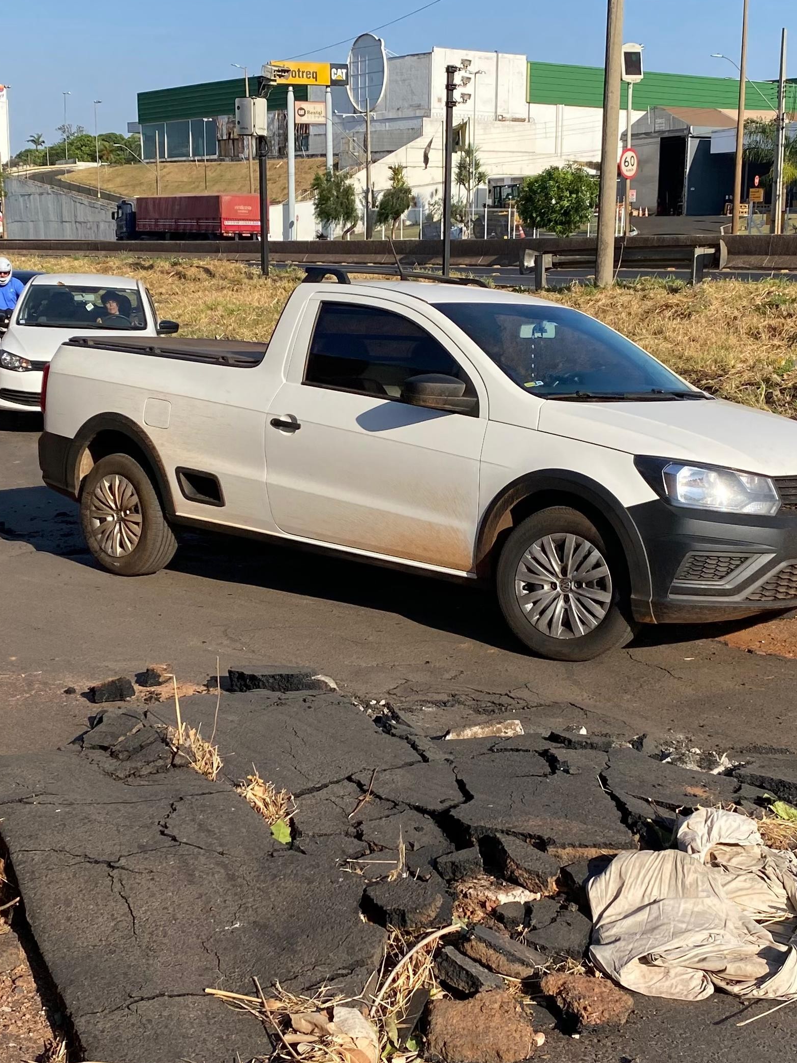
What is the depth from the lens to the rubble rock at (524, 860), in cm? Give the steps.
Edge pixels: (478, 841), (557, 881)
Real span across the view ~ 27.6 cm
Span in pixels = sqrt((557 - 478)**2 + (881 - 841)**2) = 89 px
Focal length ~ 1490 px
Distance = focal length * real span / span in pixels = 1490 * 27.6 / 89 = 462.1 cm
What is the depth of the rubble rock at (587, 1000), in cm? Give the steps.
Edge pixels: (545, 996), (630, 996)
Real span across the view ~ 22.6 cm
Span in pixels = 630 - 545 = 85 px
Distance = focal length * real span / span in pixels = 1490 * 22.6 / 85 = 396.2 cm
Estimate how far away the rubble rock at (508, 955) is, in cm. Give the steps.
Edge pixels: (465, 934), (540, 973)
Real span across the view ~ 23.4 cm
Span in pixels = sqrt((540 - 465)**2 + (973 - 934)**2) = 85 px
Distance = focal length * real span / span in pixels = 1490 * 23.4 / 85 = 410.2 cm
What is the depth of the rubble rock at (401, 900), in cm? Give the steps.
Edge pixels: (364, 900), (447, 900)
Real span across the view ~ 24.3 cm
Span in pixels = 447 - 364 = 83 px
Distance = focal length * real span / span in pixels = 1490 * 24.3 / 83 = 436.2 cm
